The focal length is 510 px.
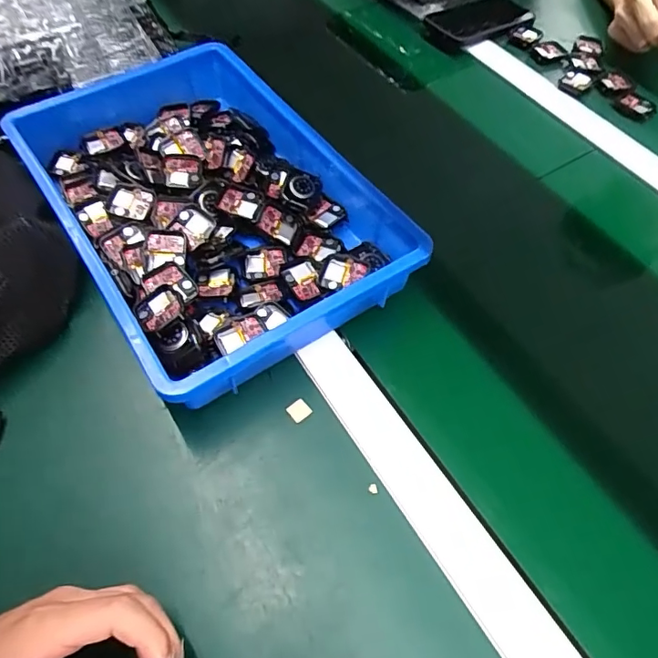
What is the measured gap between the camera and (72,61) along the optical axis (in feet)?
1.774

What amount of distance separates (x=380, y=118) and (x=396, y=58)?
0.547 ft

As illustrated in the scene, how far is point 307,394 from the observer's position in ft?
1.371

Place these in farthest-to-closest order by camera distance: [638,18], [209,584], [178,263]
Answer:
[638,18] > [178,263] > [209,584]

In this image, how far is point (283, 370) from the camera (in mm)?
429

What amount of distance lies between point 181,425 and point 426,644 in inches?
9.14

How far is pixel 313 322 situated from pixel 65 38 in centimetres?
40.3

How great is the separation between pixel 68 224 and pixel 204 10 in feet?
1.880

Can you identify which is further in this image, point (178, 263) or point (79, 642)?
point (178, 263)

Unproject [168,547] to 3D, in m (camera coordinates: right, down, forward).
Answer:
(-0.112, 0.152, 0.353)

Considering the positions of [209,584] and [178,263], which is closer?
[209,584]

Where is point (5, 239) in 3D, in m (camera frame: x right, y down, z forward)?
(-0.253, -0.070, 0.399)

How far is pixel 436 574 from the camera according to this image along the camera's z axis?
1.136ft

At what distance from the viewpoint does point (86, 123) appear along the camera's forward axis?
1.771ft

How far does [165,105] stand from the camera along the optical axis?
1.839ft

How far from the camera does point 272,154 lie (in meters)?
0.548

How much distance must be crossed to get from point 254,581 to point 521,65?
2.339 ft

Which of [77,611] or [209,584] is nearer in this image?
[77,611]

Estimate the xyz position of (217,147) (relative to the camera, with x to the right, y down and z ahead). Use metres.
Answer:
(-0.114, -0.185, 0.520)

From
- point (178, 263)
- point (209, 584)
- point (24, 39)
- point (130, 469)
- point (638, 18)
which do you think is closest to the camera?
point (209, 584)

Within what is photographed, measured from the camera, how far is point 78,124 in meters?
0.535

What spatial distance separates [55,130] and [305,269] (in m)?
0.309

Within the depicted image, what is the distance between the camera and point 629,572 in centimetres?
35.4
